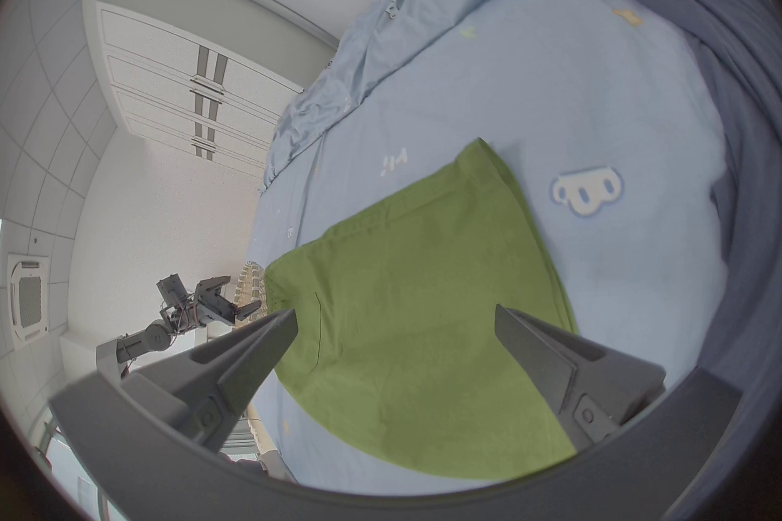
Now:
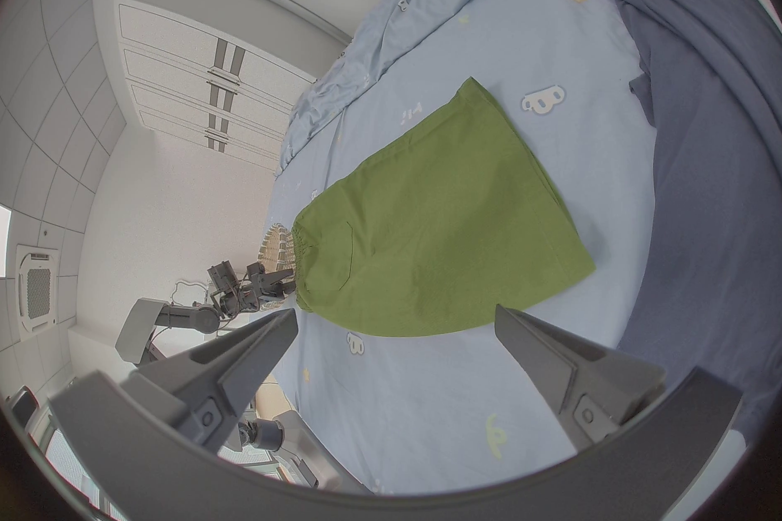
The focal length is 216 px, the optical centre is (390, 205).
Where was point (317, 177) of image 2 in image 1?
[294, 212]
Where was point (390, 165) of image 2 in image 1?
[362, 240]
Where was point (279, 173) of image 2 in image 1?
[263, 189]
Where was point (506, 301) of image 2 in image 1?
[484, 466]
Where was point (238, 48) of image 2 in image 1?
[220, 56]
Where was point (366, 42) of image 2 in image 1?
[350, 55]
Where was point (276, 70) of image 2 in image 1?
[260, 79]
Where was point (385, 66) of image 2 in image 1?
[368, 87]
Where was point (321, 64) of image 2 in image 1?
[309, 73]
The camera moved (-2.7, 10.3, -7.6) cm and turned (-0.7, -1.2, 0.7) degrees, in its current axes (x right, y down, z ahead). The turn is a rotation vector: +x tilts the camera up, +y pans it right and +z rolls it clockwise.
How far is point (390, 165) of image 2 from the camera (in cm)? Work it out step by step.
In image 1: (362, 240)
Lens distortion: small
Corrected for the turn = (362, 240) rotated by (0.7, 1.2, -0.7) degrees = (367, 238)
Disparity in y = 238 - 165 = 73 px
Pixels from centre = 238 - 205 = 33 px
Depth = (focal length * move down - pixels from centre * move ahead) / disparity = (216 * 10.3 - 33 * (-7.6)) / 73 = (2224.8 - (-250.8)) / 73 = 2475.6 / 73 = 33.9 cm
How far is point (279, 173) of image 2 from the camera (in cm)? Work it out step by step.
In image 1: (263, 189)
Lens distortion: too large to triangulate
Depth: about 121.4 cm
